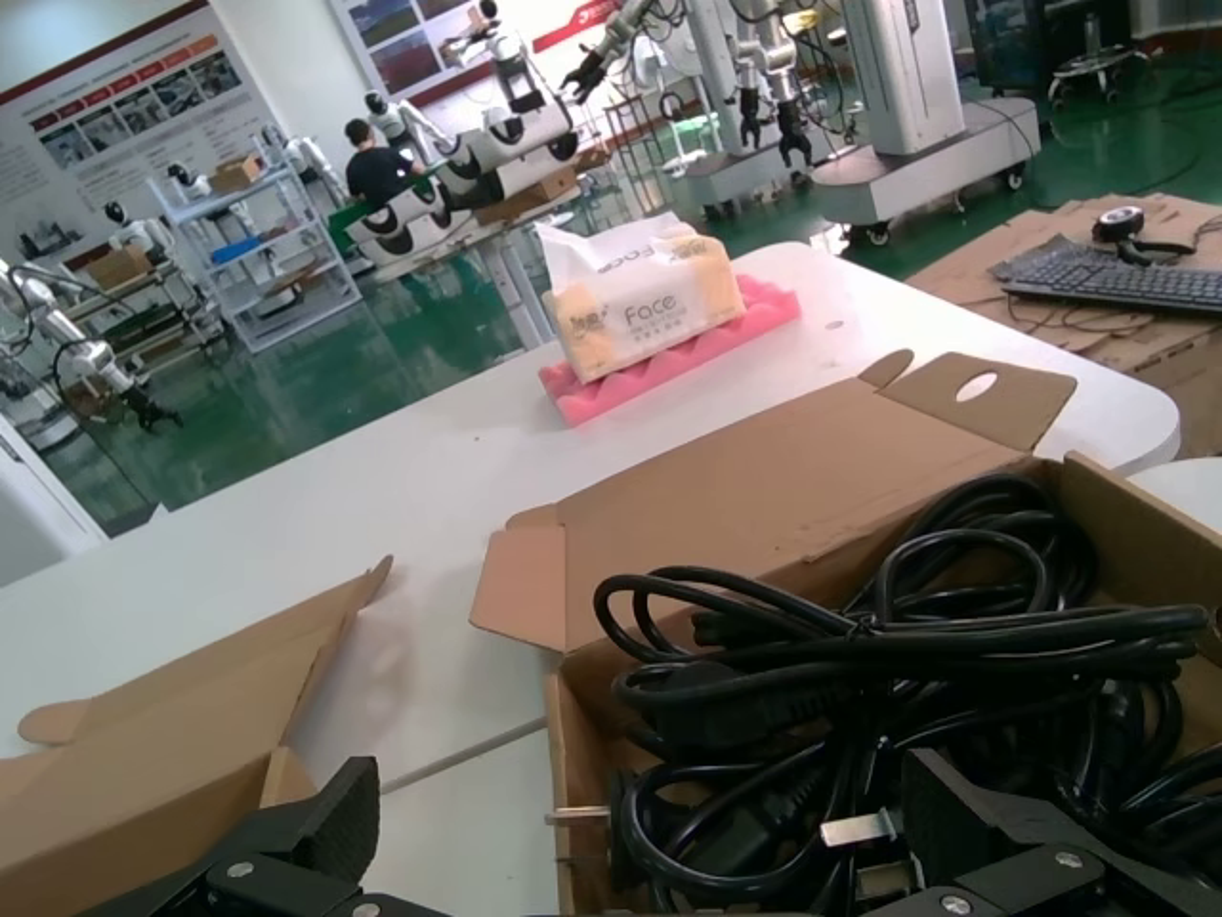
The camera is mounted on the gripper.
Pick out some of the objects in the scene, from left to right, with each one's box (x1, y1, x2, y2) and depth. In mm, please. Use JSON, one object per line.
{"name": "brown cardboard box", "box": [0, 558, 391, 917], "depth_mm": 401}
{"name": "wall poster", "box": [0, 0, 273, 264], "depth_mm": 5091}
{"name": "grey metal shelf", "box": [67, 262, 220, 376], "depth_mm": 5156}
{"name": "brown cardboard box", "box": [86, 245, 153, 290], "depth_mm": 4971}
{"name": "grey metal shelf", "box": [149, 138, 361, 353], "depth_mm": 4997}
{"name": "brown cardboard box", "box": [210, 155, 263, 197], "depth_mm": 4663}
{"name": "brown cardboard box", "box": [472, 355, 1222, 913], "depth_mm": 391}
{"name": "brown cardboard box", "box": [475, 168, 577, 225], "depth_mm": 1785}
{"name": "pink foam tray", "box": [538, 275, 802, 426], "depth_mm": 652}
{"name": "tissue pack", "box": [538, 214, 745, 384], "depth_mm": 615}
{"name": "black power cable", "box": [594, 474, 1222, 915], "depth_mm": 242}
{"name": "black keyboard", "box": [1002, 246, 1222, 317], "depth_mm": 1251}

